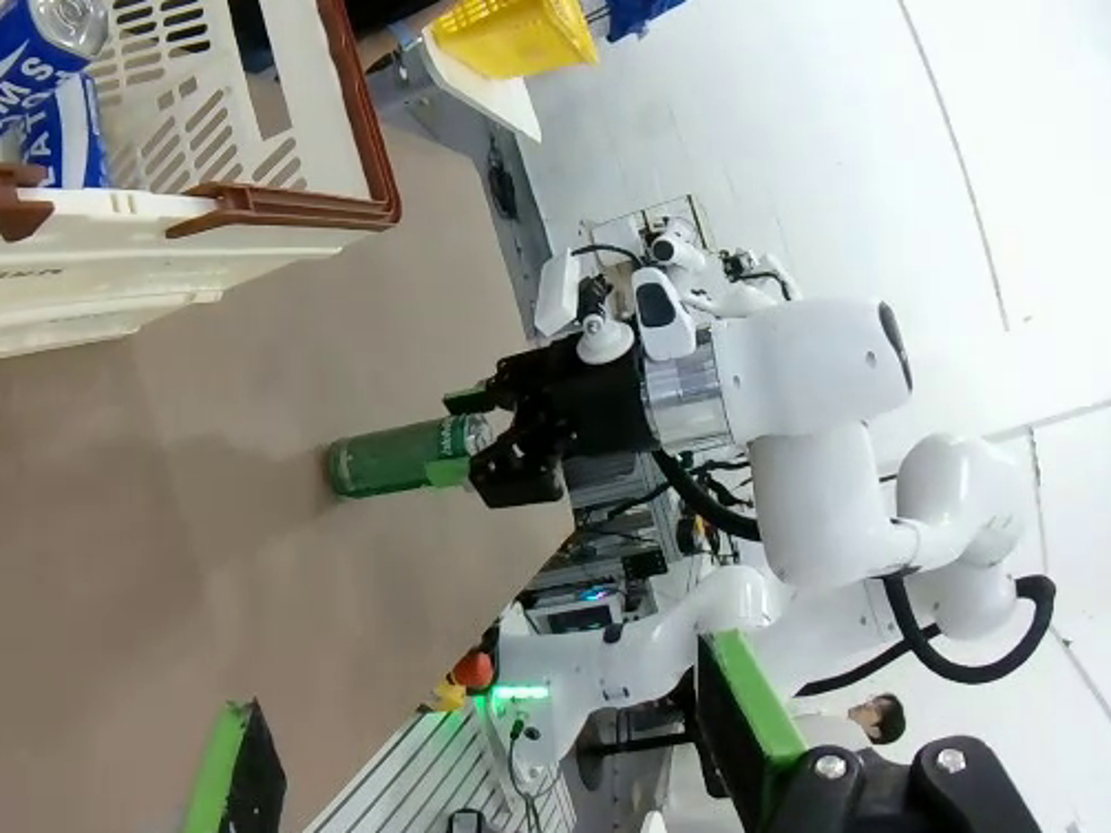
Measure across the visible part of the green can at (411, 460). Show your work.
True span ≈ 4.7 cm
Opposite edges: (406, 428), (416, 487)
Span in pixels = √((416 - 406)² + (487 - 428)²) = 60 px
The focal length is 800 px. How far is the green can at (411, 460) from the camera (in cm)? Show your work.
Distance from the camera = focal length · true span / span in pixels = 800 · 4.7 / 60 = 62.7 cm
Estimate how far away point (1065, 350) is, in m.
3.373
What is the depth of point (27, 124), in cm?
40.1
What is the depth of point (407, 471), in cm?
62.2
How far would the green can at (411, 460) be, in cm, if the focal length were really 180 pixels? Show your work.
Distance from the camera = focal length · true span / span in pixels = 180 · 4.7 / 60 = 14.1 cm
